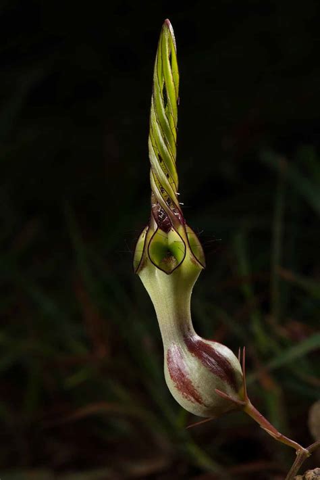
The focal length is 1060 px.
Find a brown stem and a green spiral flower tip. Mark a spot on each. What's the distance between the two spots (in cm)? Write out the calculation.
Brown stem: at (272, 428), depth: about 13.1 cm
Green spiral flower tip: at (164, 172), depth: about 13.1 cm
Difference in the image plane: about 3.4 cm
Depth difference = 13.1 - 13.1 = 0.0 cm
Distance = sqrt(difference in the image plane^2 + depth difference^2) = sqrt(3.4^2 + 0.0^2) = 3.4 cm
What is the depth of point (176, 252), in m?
0.136
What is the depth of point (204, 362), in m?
0.136
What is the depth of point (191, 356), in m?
0.137
